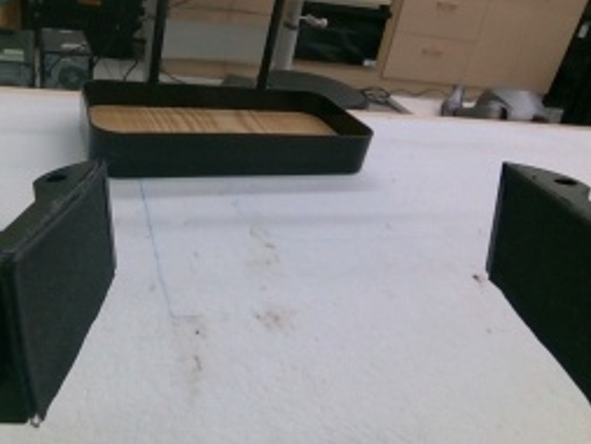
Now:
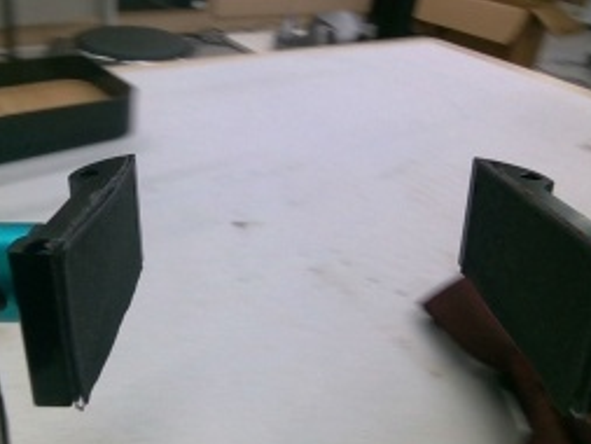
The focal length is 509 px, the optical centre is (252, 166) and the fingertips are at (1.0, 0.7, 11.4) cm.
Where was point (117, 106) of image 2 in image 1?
[358, 144]
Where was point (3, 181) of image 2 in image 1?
[256, 190]
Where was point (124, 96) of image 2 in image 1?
[363, 137]
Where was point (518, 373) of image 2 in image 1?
out of view
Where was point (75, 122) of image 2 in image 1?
[318, 152]
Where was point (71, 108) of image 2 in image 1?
[317, 138]
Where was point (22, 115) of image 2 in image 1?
[275, 137]
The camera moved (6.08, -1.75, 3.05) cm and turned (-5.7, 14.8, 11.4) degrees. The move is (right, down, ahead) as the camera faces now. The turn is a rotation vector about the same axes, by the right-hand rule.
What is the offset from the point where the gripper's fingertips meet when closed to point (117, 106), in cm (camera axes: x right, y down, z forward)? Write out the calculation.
Same point in image 1: (358, 144)
Lens distortion: small
Corrected for the turn = (358, 144) rotated by (5.7, -14.8, -11.4) degrees = (215, 86)
Shift in x = 215 - 117 = 98 px
Pixels from centre = 215 - 252 = -37 px
Depth = (focal length · move right - pixels from centre · move ahead) / shift = (509 · 6.08 - (-37) · 3.05) / 98 = (3094.72 - (-112.85)) / 98 = 3207.57 / 98 = 32.7 cm
Right of the camera = (x - centre x) · depth / focal length = (117 - 252) · 32.7 / 509 = -8.7 cm
Down from the camera = (y - centre y) · depth / focal length = (106 - 166) · 32.7 / 509 = -3.9 cm
Offset = (right, down, depth) - fingertips = (-8.7, -3.9, 32.7) - (1.0, 0.7, 11.4) = (-9.7, -4.6, 21.3) cm
Between the fingers? no
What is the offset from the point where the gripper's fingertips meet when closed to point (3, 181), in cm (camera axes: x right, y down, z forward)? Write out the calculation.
Same point in image 1: (256, 190)
Lens distortion: small
Corrected for the turn = (256, 190) rotated by (5.7, -14.8, -11.4) degrees = (122, 151)
Shift in x = 122 - 3 = 119 px
Pixels from centre = 122 - 252 = -130 px
Depth = (focal length · move right - pixels from centre · move ahead) / shift = (509 · 6.08 - (-130) · 3.05) / 119 = (3094.72 - (-396.5)) / 119 = 3491.22 / 119 = 29.3 cm
Right of the camera = (x - centre x) · depth / focal length = (3 - 252) · 29.3 / 509 = -14.3 cm
Down from the camera = (y - centre y) · depth / focal length = (181 - 166) · 29.3 / 509 = 0.9 cm
Offset = (right, down, depth) - fingertips = (-14.3, 0.9, 29.3) - (1.0, 0.7, 11.4) = (-15.3, 0.2, 17.9) cm
Between the fingers? no
